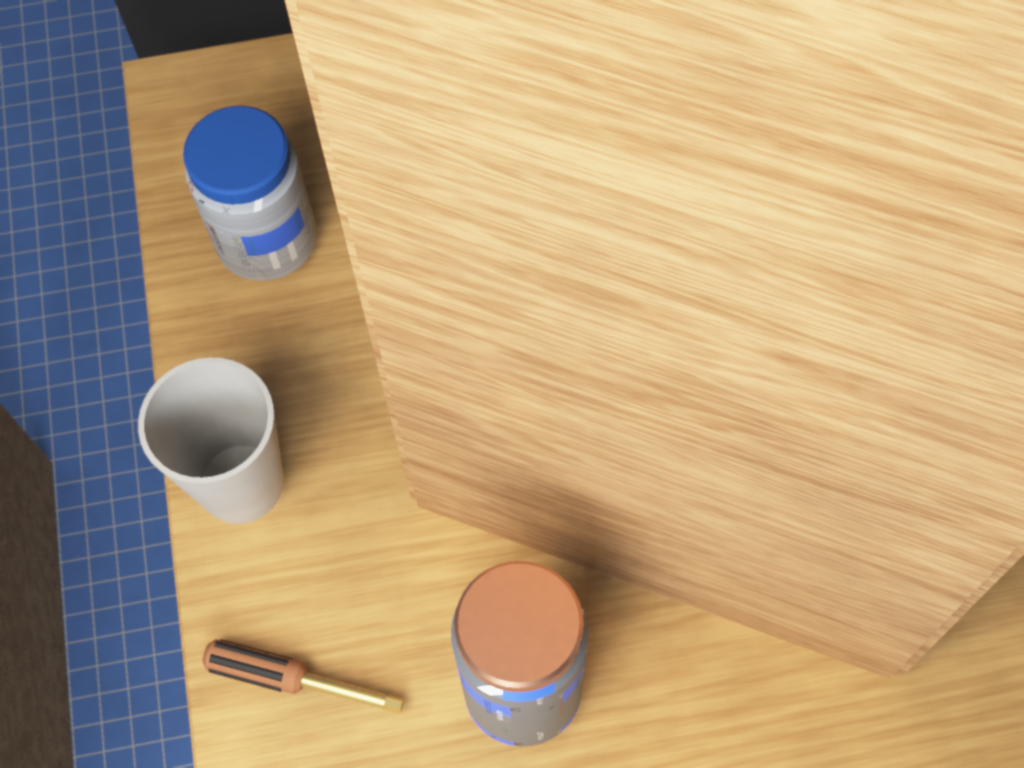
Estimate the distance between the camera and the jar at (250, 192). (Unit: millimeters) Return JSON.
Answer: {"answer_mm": 855}
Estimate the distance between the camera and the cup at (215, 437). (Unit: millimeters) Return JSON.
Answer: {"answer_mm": 886}
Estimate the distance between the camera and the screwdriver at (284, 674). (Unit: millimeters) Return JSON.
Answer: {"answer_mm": 832}
